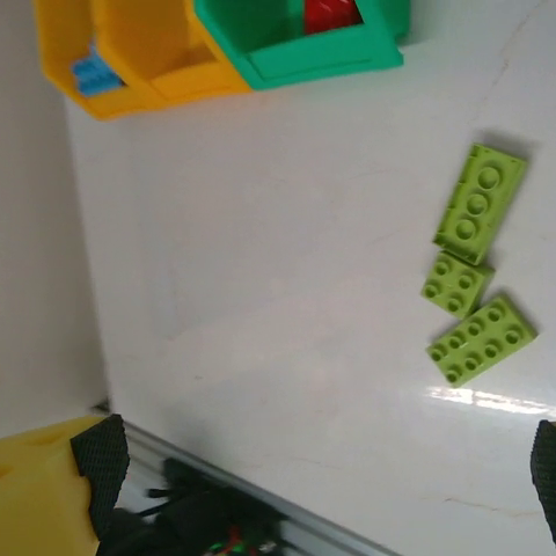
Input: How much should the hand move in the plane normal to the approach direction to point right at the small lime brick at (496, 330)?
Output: Right: 0.100 m / down: 0.077 m
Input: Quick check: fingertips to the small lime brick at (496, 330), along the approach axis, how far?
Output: 0.159 m
